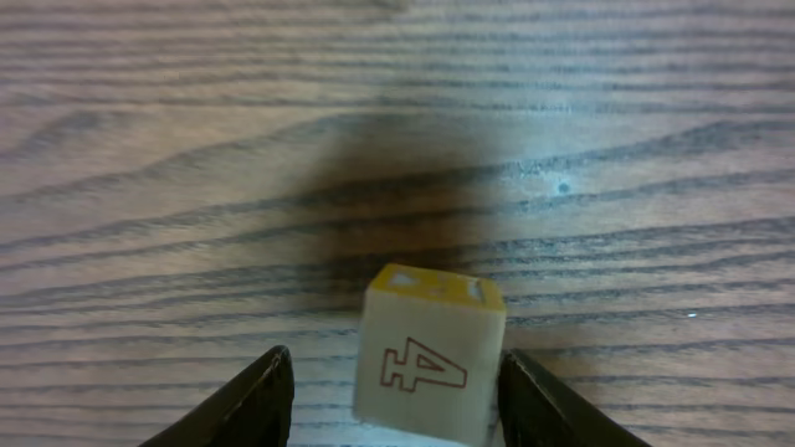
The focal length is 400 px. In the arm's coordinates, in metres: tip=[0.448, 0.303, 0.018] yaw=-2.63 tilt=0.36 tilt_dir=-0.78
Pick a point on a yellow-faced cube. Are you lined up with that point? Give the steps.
Yellow-faced cube: pixel (435, 311)
Going straight down, the gripper lands at: (393, 369)
Offset right in the image ≈ 0.010 m
Offset up in the image ≈ 0.017 m
Image right, in the arm's axes = (cos(yaw), sin(yaw)) = (cos(-2.63), sin(-2.63)) = (-0.872, -0.490)
Image up, in the arm's axes = (-sin(yaw), cos(yaw)) = (0.490, -0.872)
Move = offset right · image right + offset up · image up = 0.010 · (-0.872, -0.490) + 0.017 · (0.490, -0.872) = (0.000, -0.020) m
New position = tip + move = (0.448, 0.303) + (0.000, -0.020) = (0.448, 0.283) m
Distance to move = √(0.000² + (-0.020)²) = 0.02000 m
Lined up (within 0.02 m)? 0.02000 ≥ 0.02, so no
